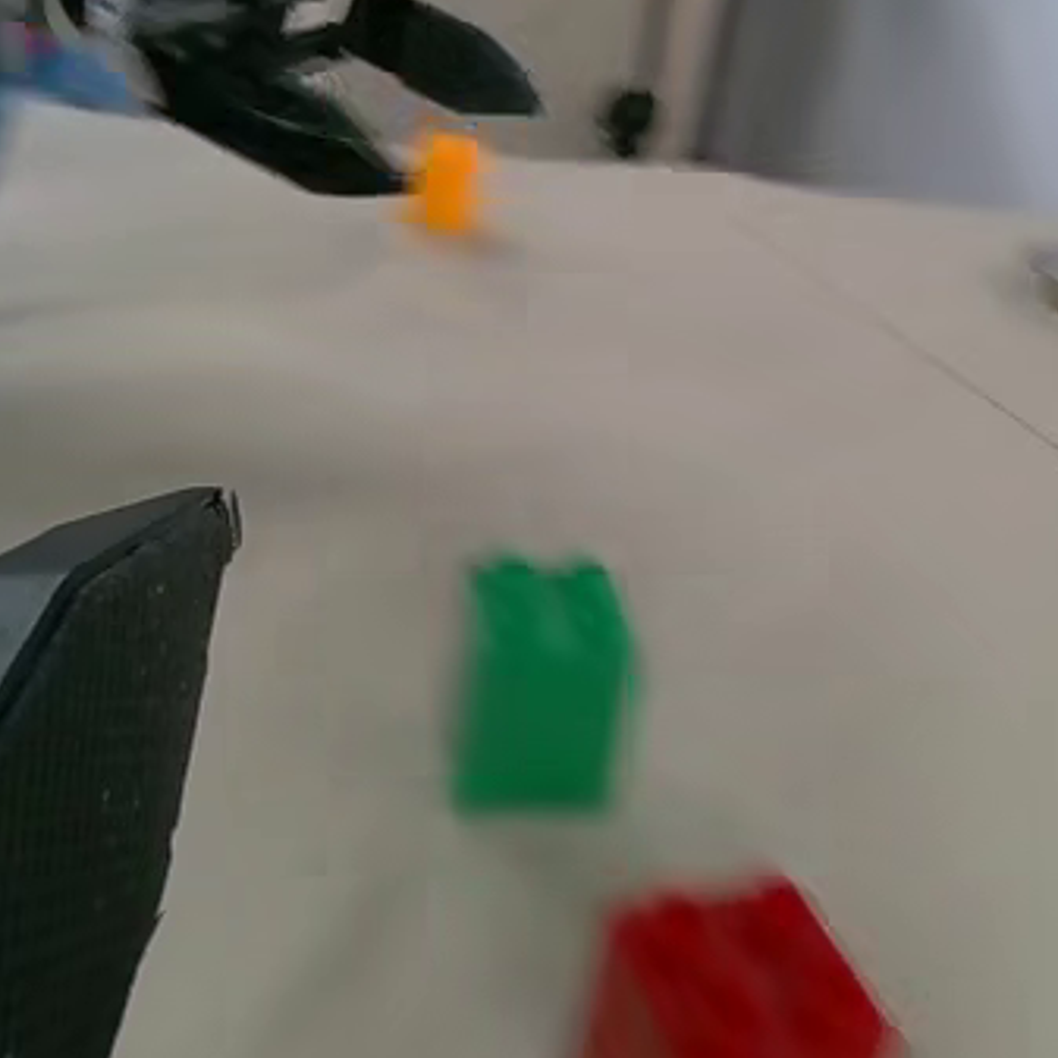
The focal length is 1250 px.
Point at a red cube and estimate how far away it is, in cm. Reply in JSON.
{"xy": [729, 1025], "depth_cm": 15.6}
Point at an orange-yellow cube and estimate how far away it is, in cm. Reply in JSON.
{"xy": [447, 180], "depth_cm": 58.0}
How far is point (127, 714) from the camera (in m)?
0.080
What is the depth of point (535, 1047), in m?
0.203
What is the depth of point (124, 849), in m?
0.078
